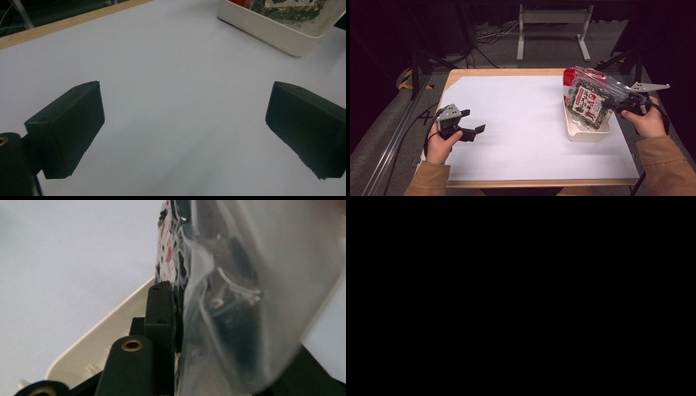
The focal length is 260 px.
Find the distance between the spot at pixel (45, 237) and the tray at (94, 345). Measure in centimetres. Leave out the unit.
24.3
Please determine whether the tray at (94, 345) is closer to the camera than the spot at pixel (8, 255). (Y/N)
Y
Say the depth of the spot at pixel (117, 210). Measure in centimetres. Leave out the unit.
42.2
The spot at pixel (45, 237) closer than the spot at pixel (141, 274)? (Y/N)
N
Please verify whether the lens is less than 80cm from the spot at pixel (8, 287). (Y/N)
Y
